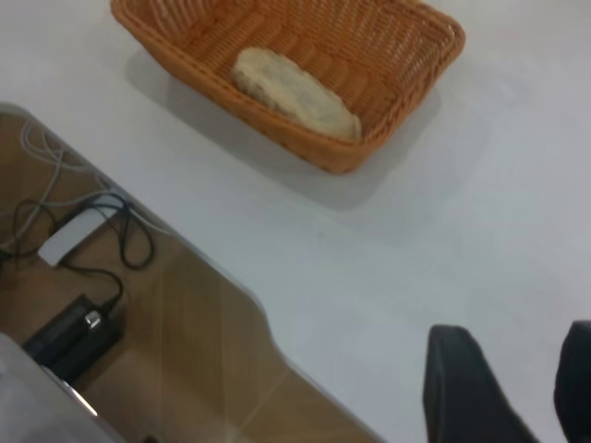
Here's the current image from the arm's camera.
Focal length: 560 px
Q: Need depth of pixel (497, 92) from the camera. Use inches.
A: 24.0 in
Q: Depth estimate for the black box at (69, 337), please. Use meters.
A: 1.258 m
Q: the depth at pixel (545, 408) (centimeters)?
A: 45.7 cm
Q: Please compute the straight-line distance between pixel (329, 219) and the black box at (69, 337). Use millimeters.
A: 938 mm
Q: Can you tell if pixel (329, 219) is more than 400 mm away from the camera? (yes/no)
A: yes
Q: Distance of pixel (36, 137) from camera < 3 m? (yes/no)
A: yes
